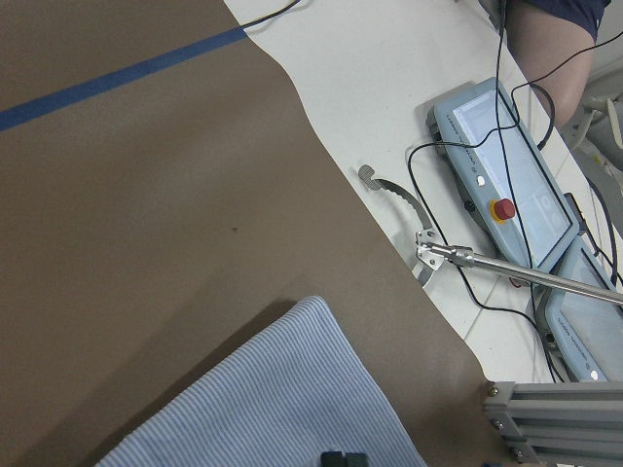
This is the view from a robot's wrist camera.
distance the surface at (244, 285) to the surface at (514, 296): 51 cm.
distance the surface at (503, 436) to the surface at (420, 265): 21 cm.
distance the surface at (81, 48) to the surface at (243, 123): 11 cm.
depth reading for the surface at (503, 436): 39 cm.
